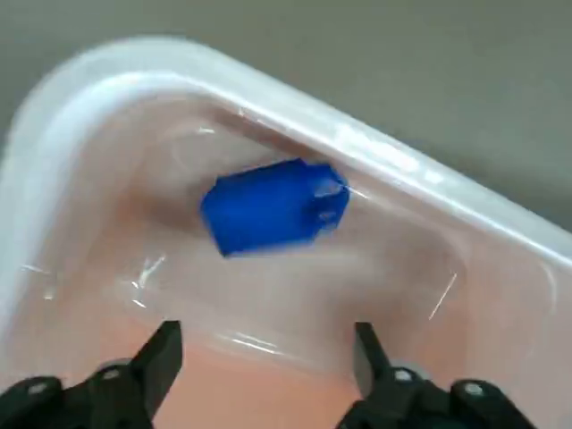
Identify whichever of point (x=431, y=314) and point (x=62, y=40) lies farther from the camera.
point (x=431, y=314)
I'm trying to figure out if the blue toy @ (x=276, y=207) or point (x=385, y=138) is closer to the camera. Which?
point (x=385, y=138)
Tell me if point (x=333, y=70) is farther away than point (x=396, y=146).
Yes.
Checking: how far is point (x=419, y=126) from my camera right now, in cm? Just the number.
28.3
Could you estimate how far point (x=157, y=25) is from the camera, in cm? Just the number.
24.4
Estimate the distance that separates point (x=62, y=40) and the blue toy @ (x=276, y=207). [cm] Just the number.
19.1
